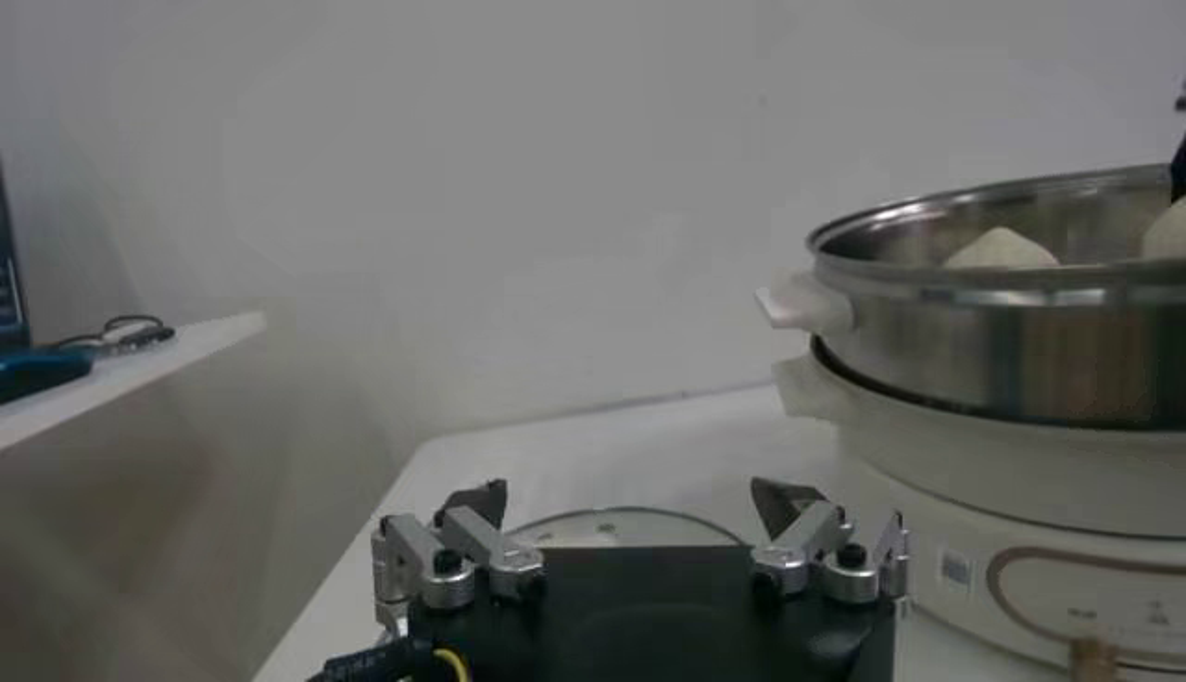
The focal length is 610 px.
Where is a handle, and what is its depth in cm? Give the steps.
Position in the image: (805, 306)
Opposite edges: (758, 303), (849, 303)
Span in pixels = 849 - 758 = 91 px
Real span ~ 5.6 cm
Depth = focal length * real span / span in pixels = 610 * 5.6 / 91 = 37.5 cm
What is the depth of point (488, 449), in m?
0.718
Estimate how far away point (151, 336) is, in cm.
59.5
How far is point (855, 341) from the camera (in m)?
0.335
